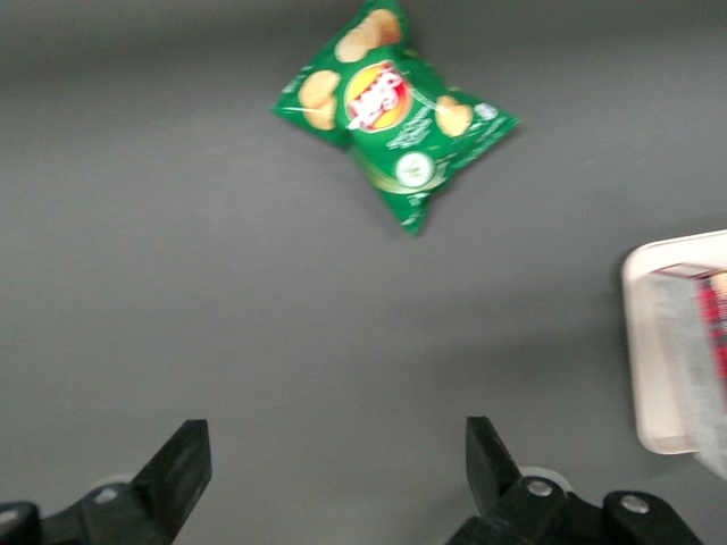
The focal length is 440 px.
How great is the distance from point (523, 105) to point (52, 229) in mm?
588

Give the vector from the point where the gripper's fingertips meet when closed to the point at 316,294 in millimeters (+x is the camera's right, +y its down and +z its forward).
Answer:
(-50, -33, 378)

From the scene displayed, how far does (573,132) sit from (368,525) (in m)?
0.554

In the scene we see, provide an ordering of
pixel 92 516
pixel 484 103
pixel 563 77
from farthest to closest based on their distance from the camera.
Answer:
pixel 563 77 → pixel 484 103 → pixel 92 516

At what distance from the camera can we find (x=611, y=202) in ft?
1.656

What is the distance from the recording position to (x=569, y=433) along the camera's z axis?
1.804 ft

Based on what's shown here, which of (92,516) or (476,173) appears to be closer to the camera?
(92,516)

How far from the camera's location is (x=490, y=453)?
0.120 metres

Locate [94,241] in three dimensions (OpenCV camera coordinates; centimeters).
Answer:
(-34.0, -4.7, 54.8)

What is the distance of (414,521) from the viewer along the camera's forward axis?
0.581 metres

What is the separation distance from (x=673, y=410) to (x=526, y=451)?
183 mm

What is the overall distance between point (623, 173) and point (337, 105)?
331 mm

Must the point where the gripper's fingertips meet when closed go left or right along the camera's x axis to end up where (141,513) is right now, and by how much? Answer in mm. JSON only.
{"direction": "left", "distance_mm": 37}

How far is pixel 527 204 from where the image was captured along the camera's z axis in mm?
511

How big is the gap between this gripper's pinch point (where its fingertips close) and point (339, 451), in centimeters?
44.4

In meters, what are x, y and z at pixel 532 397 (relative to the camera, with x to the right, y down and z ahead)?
(0.205, 0.149, 0.546)

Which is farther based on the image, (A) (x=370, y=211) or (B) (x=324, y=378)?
(B) (x=324, y=378)

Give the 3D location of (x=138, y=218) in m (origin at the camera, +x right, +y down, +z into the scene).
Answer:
(-0.282, -0.074, 0.540)

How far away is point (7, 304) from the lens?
1.861ft

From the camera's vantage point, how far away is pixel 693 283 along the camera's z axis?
446 millimetres

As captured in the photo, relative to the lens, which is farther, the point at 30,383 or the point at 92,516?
the point at 30,383

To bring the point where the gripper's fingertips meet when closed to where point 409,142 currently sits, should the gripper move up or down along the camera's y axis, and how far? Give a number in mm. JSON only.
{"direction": "up", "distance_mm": 192}

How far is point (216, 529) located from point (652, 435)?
1.910 feet

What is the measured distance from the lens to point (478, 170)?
0.508 metres

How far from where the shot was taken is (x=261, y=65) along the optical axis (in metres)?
0.505

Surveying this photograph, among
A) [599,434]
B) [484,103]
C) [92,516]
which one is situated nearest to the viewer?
[92,516]

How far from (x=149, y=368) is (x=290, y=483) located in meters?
0.238
